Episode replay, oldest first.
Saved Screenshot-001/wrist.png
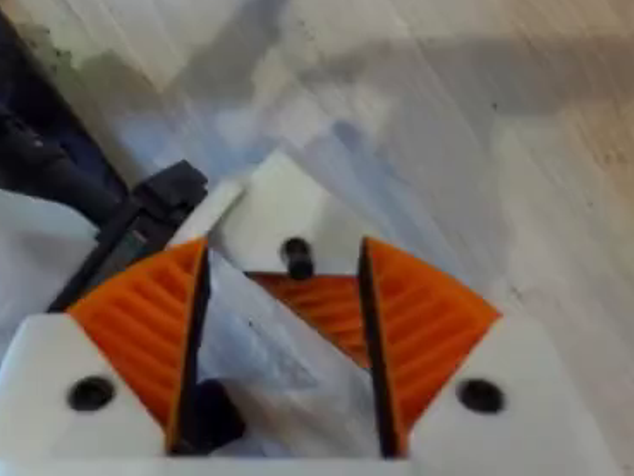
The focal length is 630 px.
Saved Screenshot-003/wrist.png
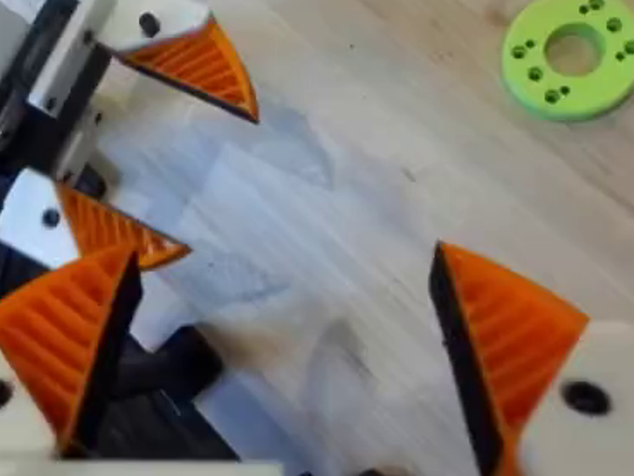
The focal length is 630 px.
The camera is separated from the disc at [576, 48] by 44.6 centimeters.
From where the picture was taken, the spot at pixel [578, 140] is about 44.5 centimeters away.
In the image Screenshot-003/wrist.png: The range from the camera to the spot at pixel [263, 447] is 46.7 centimeters.
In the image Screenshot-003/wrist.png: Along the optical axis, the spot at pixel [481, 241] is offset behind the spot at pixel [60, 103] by 13.2 centimeters.
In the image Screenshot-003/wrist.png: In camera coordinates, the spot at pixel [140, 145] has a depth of 50.9 centimeters.
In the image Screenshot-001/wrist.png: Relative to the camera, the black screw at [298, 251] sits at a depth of 20.5 centimeters.
